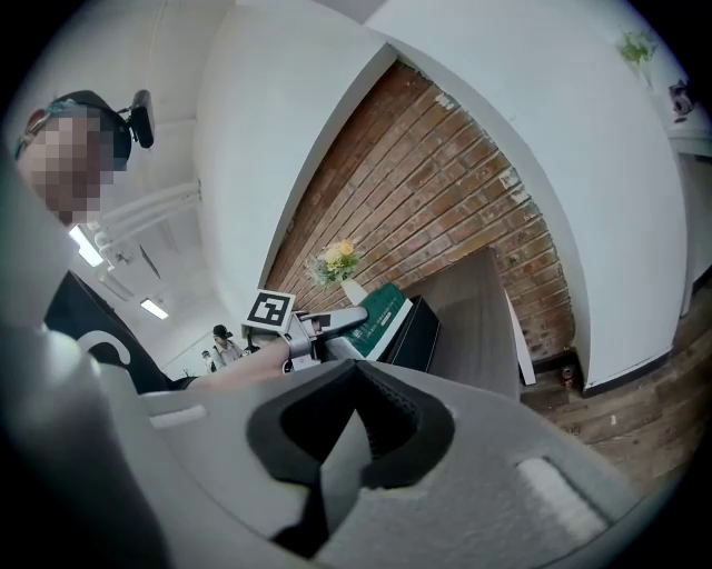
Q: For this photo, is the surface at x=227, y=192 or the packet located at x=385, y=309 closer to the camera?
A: the packet located at x=385, y=309
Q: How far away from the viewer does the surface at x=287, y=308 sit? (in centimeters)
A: It's roughly 23.2 cm from the lens.
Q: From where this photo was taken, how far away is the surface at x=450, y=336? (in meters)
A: Estimated at 0.307 m.
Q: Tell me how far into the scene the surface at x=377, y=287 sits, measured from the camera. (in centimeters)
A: 84.1 cm, roughly.
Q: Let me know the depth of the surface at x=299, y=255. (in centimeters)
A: 106.3 cm or so.
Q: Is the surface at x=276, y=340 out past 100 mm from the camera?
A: Yes.
